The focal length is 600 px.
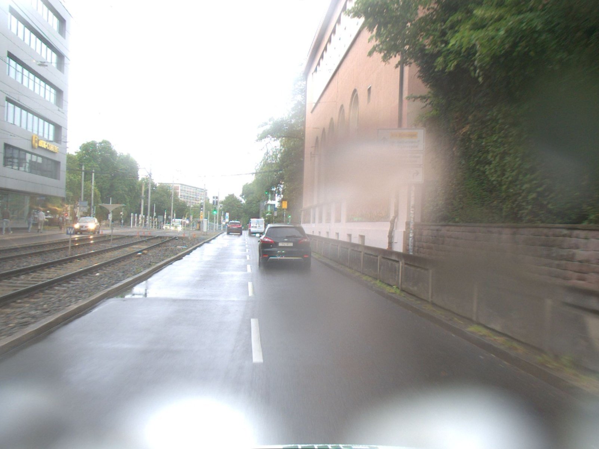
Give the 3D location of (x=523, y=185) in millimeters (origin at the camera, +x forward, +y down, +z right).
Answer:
(12806, -791, 4755)

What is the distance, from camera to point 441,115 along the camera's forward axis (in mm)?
17958

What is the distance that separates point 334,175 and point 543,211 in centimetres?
2574

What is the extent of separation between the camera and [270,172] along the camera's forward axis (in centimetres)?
7536

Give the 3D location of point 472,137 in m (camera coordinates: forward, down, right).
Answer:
(14.92, -2.05, 4.28)

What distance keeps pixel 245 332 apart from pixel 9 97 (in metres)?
40.0

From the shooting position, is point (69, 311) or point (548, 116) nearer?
point (69, 311)

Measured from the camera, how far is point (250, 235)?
6657 cm

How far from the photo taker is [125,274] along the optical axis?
17.1 metres

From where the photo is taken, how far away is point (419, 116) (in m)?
21.1

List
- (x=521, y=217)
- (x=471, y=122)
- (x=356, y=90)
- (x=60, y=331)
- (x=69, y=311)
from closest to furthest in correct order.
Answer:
(x=60, y=331), (x=69, y=311), (x=521, y=217), (x=471, y=122), (x=356, y=90)

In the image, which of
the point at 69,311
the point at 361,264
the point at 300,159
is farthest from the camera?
the point at 300,159

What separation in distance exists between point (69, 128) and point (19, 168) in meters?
11.6

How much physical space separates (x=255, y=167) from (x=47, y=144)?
104 feet

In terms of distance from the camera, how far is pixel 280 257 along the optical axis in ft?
63.9

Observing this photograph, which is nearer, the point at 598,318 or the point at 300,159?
the point at 598,318

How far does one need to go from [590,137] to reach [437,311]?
375 cm

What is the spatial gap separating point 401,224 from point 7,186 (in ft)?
105

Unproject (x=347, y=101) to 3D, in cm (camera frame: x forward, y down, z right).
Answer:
(3395, -657, 272)

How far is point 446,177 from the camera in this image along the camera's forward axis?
17.4m

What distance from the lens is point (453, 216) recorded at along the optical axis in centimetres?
1733

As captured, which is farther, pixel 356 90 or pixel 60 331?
pixel 356 90

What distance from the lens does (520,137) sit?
12.6 m
